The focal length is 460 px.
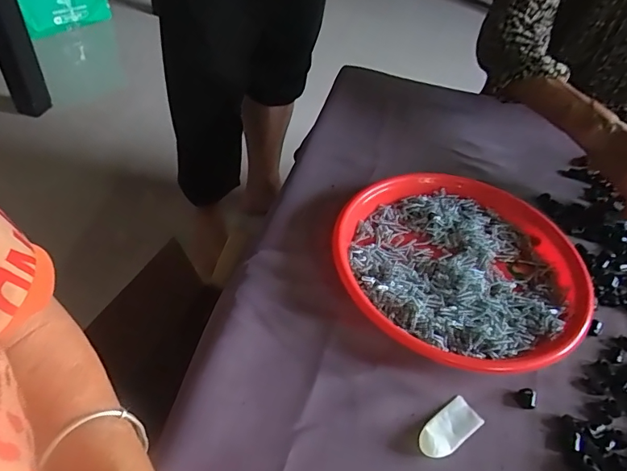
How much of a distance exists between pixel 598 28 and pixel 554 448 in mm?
552

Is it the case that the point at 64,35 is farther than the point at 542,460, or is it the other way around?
the point at 64,35

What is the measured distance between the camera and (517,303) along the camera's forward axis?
0.418 meters

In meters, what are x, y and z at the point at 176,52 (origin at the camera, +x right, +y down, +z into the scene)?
(-0.255, -0.340, 0.852)

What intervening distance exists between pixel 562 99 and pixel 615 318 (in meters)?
0.258

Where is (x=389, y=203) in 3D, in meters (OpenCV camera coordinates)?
(0.084, -0.035, 0.507)

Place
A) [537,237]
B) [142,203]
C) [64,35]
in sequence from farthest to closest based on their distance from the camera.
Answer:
[64,35], [142,203], [537,237]

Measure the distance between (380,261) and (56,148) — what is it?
1.195 m

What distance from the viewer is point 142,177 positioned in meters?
1.247

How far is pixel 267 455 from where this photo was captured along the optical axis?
1.063ft

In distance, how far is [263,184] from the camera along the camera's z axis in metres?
1.162

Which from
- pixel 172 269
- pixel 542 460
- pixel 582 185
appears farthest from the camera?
pixel 172 269

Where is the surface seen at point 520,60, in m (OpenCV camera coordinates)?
(0.262, -0.222, 0.582)

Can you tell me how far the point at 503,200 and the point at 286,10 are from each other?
709 mm

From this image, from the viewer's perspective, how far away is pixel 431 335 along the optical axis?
1.276 feet

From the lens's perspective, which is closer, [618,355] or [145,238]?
[618,355]

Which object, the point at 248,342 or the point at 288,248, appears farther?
the point at 288,248

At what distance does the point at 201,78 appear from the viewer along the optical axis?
869 millimetres

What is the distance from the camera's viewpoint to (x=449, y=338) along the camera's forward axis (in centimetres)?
38.7

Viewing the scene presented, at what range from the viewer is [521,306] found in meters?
0.414

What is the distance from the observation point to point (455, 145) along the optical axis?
24.27 inches

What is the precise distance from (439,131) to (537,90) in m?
0.133

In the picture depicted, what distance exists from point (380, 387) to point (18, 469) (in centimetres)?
25.3
